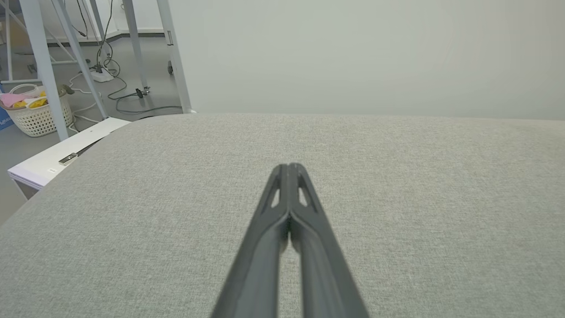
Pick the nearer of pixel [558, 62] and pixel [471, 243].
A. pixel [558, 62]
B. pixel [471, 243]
B
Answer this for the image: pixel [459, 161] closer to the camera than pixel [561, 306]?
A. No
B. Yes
A
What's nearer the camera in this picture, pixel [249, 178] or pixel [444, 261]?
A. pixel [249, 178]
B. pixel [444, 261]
B
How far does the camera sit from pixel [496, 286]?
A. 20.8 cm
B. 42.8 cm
A
